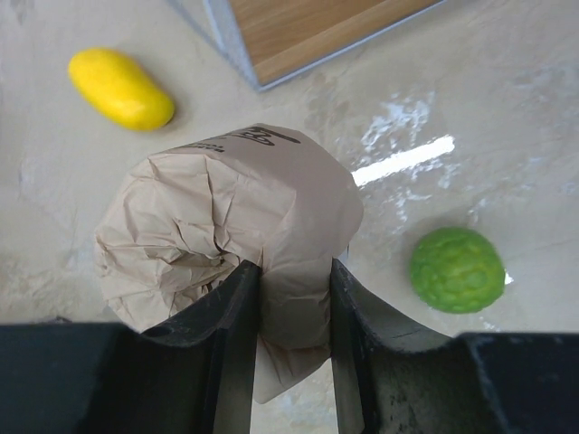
### Which is more close to camera, the surface at (51,278) or the surface at (505,251)?
The surface at (505,251)

### Compute the depth of the surface at (107,150) in camera coordinates.
41.4cm

### What's the distance from my viewpoint to the surface at (173,118)?
39.3cm

### From the camera's point of view, is the surface at (280,379) more than 8cm away? Reply YES or NO.
YES

